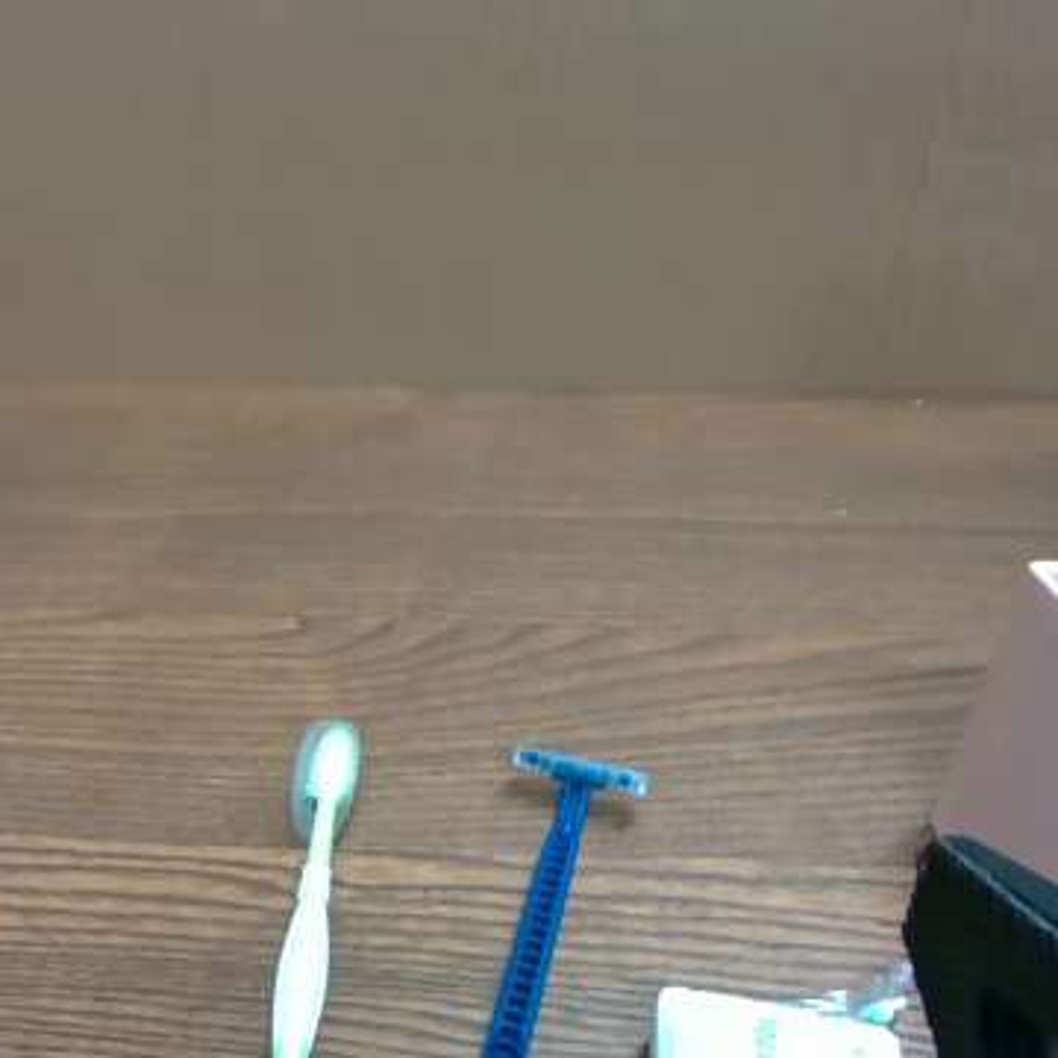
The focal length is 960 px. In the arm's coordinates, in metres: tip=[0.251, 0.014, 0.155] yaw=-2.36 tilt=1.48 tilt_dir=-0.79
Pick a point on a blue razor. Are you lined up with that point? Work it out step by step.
Blue razor: pixel (586, 777)
Where the gripper would land, going straight down: below the picture
Error right in the picture ≈ 0.047 m
Error up in the picture ≈ 0.159 m
Picture right, in the arm's axes = (cos(yaw), sin(yaw)) = (cos(-2.36), sin(-2.36)) = (-0.710, -0.704)
Picture up, in the arm's axes = (-sin(yaw), cos(yaw)) = (0.704, -0.710)
Move = error right × picture right + error up × picture up = 0.047 × (-0.710, -0.704) + 0.159 × (0.704, -0.710) = (0.079, -0.146) m
Target = tip + move = (0.251, 0.014) + (0.079, -0.146) = (0.330, -0.132) m
Distance to move = √(0.079² + (-0.146)²) = 0.166 m
Lined up (within 0.02 m)? 0.166 ≥ 0.02, so no
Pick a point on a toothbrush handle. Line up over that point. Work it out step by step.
Toothbrush handle: pixel (307, 941)
Where the gripper would land, going straight down: below the picture
Error right in the picture ≈ -0.036 m
Error up in the picture ≈ 0.099 m
Picture right, in the arm's axes = (cos(yaw), sin(yaw)) = (cos(-2.36), sin(-2.36)) = (-0.710, -0.704)
Picture up, in the arm's axes = (-sin(yaw), cos(yaw)) = (0.704, -0.710)
Move = error right × picture right + error up × picture up = -0.036 × (-0.710, -0.704) + 0.099 × (0.704, -0.710) = (0.095, -0.045) m
Target = tip + move = (0.251, 0.014) + (0.095, -0.045) = (0.346, -0.031) m
Distance to move = √(0.095² + (-0.045)²) = 0.105 m
Lined up before the move (within 0.02 m)? 0.105 ≥ 0.02, so no
